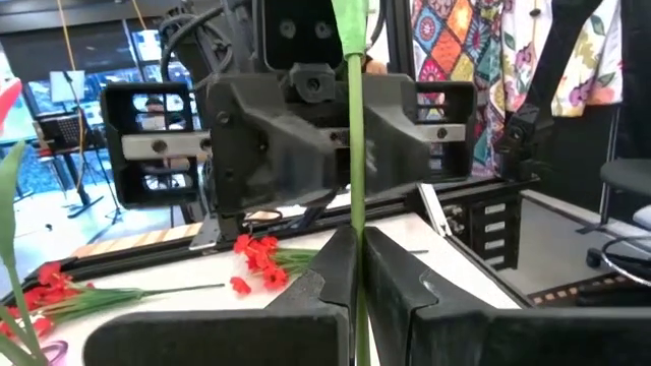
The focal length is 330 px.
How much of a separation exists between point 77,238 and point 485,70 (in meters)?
3.767

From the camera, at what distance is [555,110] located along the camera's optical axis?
2051mm

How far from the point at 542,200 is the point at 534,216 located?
0.241 meters

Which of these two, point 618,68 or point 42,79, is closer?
point 618,68

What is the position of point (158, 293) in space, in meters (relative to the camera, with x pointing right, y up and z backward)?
(-0.264, -0.166, -0.506)

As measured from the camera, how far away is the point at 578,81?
188.5 cm

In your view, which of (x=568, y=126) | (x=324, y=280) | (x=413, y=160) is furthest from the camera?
(x=568, y=126)

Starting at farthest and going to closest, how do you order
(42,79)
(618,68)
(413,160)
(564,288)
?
1. (42,79)
2. (618,68)
3. (564,288)
4. (413,160)

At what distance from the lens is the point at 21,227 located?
336.8 cm

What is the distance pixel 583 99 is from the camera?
1.885m

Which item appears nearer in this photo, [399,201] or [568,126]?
[399,201]

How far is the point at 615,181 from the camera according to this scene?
128.9cm

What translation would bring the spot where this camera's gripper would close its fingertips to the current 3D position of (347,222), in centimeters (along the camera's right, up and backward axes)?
(2.6, -5.1, -53.1)

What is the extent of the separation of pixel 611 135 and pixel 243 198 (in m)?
2.385

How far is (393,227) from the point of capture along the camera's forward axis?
0.612 meters

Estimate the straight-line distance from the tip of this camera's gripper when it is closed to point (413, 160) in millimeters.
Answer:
35

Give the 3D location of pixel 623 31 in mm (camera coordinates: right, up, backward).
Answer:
(1505, 794, -1672)

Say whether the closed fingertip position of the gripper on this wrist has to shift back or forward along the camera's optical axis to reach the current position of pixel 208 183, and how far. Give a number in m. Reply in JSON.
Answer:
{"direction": "forward", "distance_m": 0.045}

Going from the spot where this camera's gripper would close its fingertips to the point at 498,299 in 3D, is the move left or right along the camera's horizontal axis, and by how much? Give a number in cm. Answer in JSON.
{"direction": "right", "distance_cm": 19.4}

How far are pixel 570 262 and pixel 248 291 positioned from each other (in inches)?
72.90

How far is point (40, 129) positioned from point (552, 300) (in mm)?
4417

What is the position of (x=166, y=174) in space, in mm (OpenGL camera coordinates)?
(-76, 5, -153)

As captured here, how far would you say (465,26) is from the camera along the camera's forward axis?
2605 mm

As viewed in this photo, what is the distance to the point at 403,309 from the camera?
0.062 meters

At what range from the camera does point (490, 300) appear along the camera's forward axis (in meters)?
0.392

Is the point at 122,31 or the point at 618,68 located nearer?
the point at 618,68

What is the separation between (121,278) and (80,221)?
3.609m
